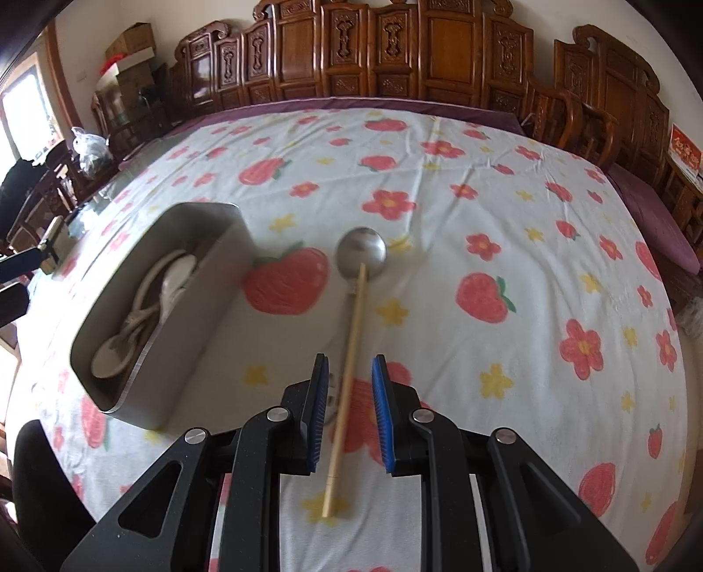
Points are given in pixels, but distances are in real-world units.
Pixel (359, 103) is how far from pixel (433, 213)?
Close to 90.2 cm.

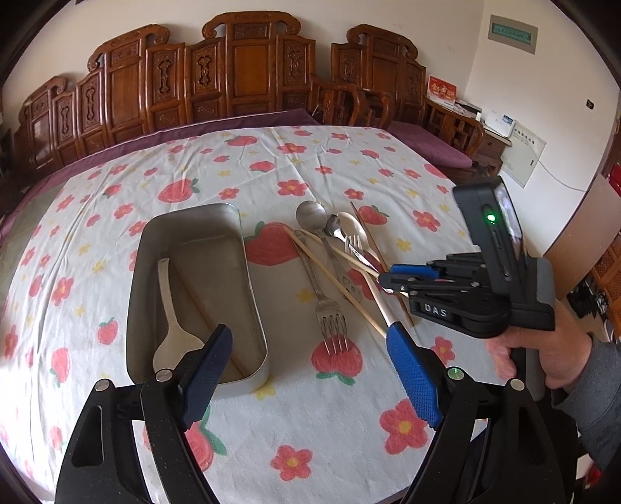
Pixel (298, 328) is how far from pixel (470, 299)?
Close to 16.3 cm.

